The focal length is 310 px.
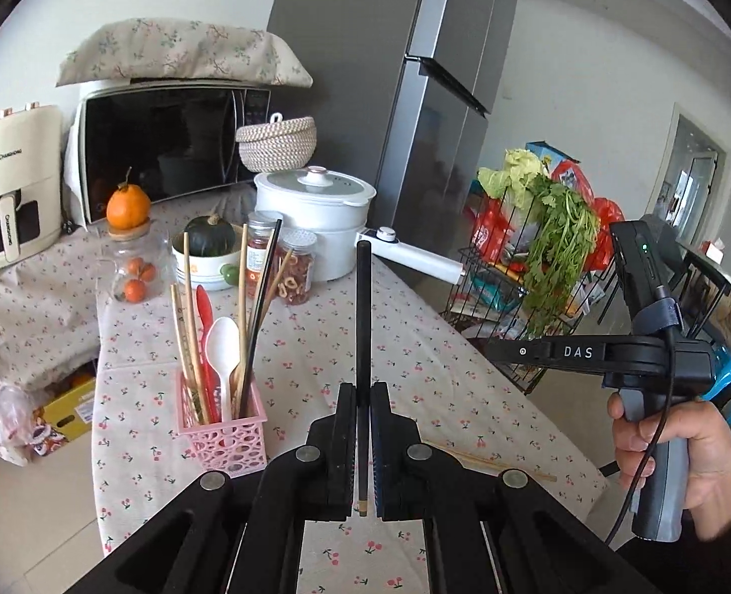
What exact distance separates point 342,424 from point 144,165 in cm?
64.7

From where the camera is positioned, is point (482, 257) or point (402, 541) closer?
point (402, 541)

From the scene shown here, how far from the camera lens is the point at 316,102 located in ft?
2.51

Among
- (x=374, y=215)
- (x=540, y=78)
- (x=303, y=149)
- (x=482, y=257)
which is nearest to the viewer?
(x=303, y=149)

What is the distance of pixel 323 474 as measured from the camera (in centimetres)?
7.1

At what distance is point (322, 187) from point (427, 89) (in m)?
0.39

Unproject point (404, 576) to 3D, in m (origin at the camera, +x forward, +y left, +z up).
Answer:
(0.200, -0.038, -0.263)

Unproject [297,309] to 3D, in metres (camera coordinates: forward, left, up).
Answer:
(0.526, 0.118, -0.021)

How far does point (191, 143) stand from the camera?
533 millimetres

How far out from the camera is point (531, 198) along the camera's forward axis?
49.4 centimetres

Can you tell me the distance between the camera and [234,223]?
781mm

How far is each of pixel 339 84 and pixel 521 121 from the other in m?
2.74

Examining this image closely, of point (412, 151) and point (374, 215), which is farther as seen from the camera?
point (374, 215)

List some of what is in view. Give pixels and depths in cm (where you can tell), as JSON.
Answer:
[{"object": "green squash", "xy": [208, 235], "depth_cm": 48.6}, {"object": "white spoon", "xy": [222, 346], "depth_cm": 25.8}, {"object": "cherry-print tablecloth", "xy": [423, 355], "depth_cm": 49.2}, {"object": "air fryer", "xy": [13, 185]}, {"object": "pink perforated basket", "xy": [222, 436], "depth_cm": 22.3}, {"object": "black chopstick", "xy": [363, 316], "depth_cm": 13.8}]

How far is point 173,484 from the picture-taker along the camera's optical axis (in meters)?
0.23

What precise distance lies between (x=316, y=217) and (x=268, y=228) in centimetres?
9.0

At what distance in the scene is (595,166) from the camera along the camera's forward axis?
2220 millimetres

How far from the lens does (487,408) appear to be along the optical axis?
0.41 metres
